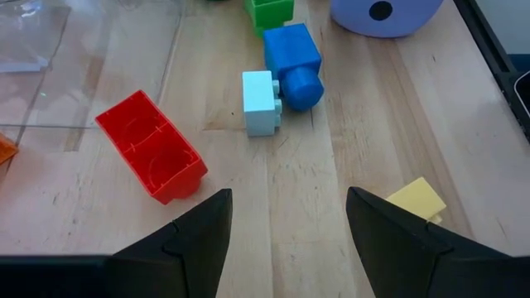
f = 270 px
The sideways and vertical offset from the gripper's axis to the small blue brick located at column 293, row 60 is 0.7 cm right and 5.1 cm up.
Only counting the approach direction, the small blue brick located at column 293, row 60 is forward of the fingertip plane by 9.4 cm.
